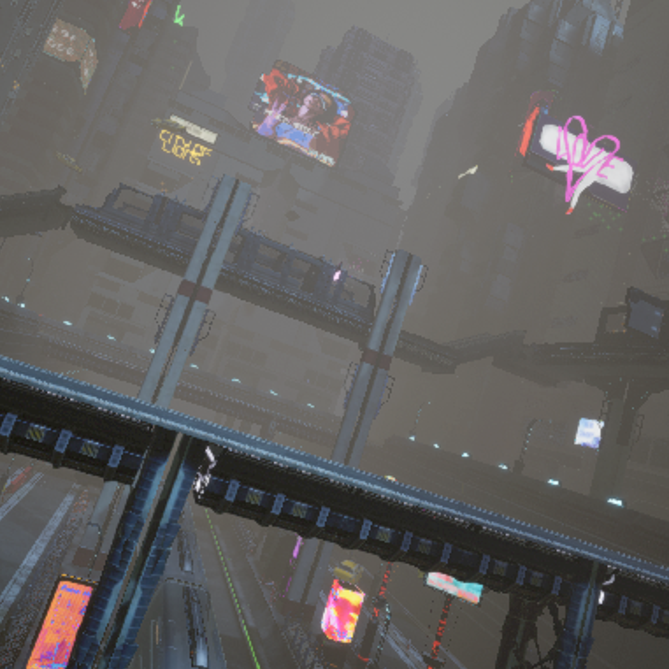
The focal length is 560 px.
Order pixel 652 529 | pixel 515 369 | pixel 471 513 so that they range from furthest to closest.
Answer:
pixel 515 369
pixel 652 529
pixel 471 513

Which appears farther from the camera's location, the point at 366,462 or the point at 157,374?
the point at 366,462

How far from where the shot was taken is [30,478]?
50.6 meters

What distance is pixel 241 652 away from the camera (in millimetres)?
34387

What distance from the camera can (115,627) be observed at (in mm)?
16668

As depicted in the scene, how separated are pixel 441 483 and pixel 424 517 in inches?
1481

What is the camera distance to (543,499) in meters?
40.8

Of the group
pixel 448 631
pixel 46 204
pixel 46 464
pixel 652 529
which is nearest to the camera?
pixel 652 529

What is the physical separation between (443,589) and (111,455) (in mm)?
17821

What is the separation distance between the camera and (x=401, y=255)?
42706mm

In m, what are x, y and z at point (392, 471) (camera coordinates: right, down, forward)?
(6.22, 14.73, 62.52)

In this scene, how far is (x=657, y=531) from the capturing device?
106 ft

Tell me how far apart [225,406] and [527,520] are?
3558 cm

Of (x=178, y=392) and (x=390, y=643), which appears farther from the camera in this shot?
(x=178, y=392)

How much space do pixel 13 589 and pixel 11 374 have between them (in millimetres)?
22536

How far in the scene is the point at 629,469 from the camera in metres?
53.2

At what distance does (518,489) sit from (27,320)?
4429cm

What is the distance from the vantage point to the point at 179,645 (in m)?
23.1

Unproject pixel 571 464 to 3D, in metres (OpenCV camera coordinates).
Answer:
(24.49, 13.26, 59.97)

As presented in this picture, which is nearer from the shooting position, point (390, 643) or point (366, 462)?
point (390, 643)

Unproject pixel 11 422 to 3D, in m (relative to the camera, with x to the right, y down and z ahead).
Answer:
(-7.91, 2.11, 13.63)

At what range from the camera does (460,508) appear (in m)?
19.3

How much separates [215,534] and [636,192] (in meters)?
58.8
